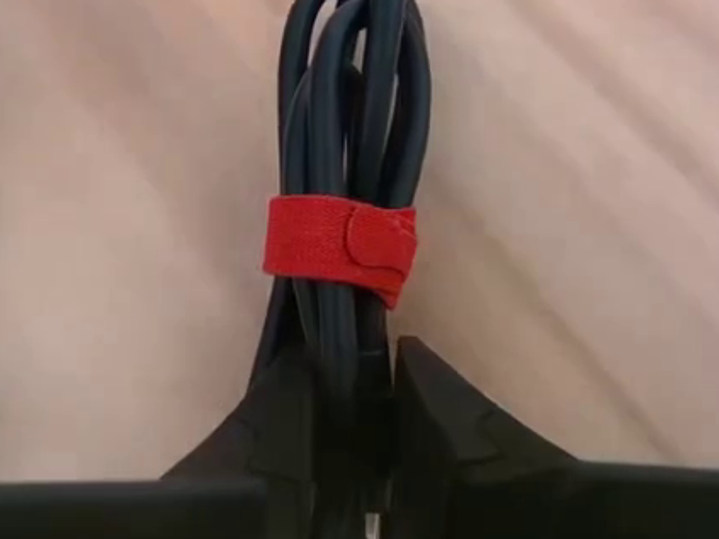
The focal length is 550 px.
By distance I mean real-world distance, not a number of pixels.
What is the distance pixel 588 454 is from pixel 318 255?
7.3cm

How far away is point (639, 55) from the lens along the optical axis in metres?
0.12

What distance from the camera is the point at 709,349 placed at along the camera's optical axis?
0.385ft

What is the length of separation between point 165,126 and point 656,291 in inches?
4.43

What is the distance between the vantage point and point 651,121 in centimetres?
11.9

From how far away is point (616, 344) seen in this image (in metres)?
0.12

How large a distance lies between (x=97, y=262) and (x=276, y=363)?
62 millimetres

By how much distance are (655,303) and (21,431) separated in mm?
147

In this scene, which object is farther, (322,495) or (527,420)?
(527,420)

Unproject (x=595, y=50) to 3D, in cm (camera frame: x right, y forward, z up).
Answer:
(4.8, 12.1, 4.6)

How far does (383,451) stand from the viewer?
9.1 cm

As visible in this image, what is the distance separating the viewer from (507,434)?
0.234 feet

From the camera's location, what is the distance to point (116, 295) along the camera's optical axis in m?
0.13

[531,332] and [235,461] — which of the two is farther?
[531,332]

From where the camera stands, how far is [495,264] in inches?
4.74

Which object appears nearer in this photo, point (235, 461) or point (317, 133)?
point (235, 461)

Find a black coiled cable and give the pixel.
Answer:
(349,101)

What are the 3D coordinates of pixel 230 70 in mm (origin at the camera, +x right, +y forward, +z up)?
(-30, 126, 47)

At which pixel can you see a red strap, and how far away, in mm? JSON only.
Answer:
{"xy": [342, 247], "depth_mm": 87}
